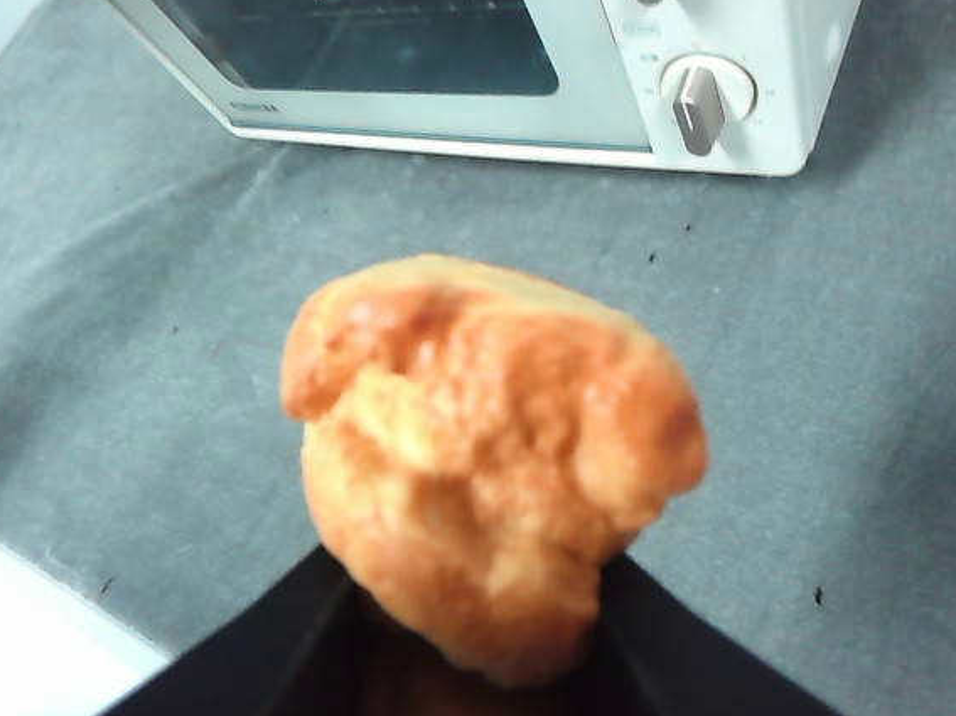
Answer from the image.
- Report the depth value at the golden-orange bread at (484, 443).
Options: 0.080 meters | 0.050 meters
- 0.080 meters
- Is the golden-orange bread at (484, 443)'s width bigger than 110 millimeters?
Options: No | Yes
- No
